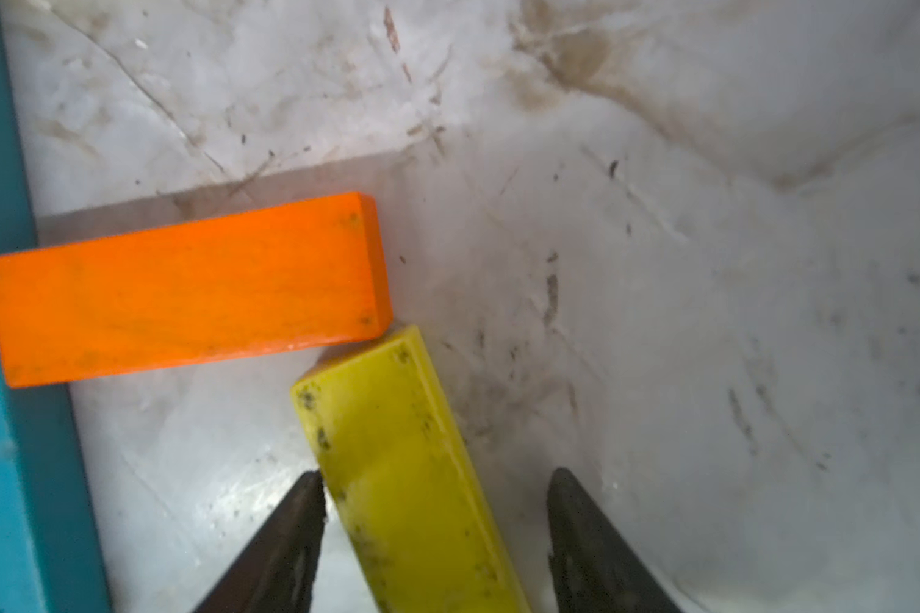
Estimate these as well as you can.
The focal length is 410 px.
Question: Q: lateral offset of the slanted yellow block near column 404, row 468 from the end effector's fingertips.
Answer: Left 0.007 m.

